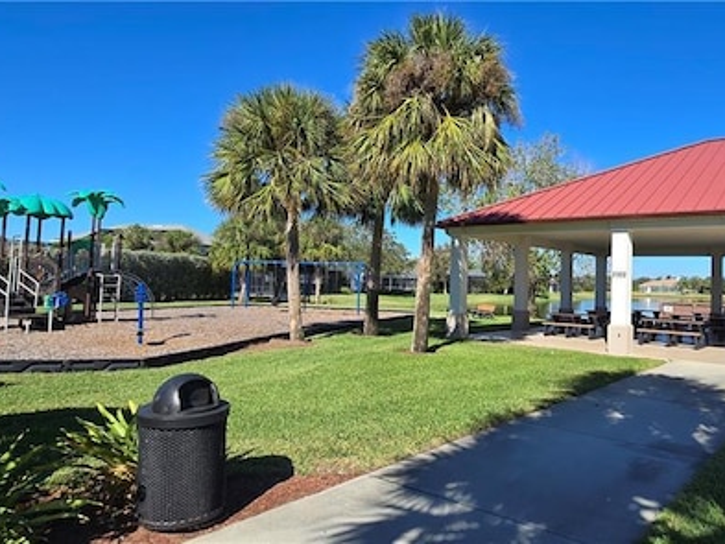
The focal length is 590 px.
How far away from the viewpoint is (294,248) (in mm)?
15612

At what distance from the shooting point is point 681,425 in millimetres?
6424

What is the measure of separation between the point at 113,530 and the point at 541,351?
1023 cm

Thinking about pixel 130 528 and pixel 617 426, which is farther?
pixel 617 426

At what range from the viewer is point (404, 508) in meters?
4.34

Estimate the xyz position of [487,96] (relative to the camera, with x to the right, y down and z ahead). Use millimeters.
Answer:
(2583, -3603, 11770)

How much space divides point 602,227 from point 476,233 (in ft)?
11.7

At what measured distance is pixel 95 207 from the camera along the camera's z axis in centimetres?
2001

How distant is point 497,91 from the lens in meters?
11.6

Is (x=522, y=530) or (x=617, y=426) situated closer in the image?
(x=522, y=530)

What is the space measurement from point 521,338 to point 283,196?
7.26 meters

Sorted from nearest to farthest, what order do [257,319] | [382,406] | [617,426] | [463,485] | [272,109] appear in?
[463,485] < [617,426] < [382,406] < [272,109] < [257,319]

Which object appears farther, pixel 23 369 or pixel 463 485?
pixel 23 369

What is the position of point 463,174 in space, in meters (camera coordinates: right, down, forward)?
(1.99, -1.91, 11.27)

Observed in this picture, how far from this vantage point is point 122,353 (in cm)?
1307

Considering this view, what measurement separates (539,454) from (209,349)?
31.2 ft

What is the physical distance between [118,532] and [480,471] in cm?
280

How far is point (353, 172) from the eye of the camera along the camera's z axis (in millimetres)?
12567

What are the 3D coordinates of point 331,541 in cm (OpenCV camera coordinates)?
(-19, 173, 383)

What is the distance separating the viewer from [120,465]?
15.4 ft

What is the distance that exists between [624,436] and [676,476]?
1302mm

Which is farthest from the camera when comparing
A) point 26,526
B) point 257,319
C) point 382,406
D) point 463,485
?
point 257,319

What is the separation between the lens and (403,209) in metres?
19.1
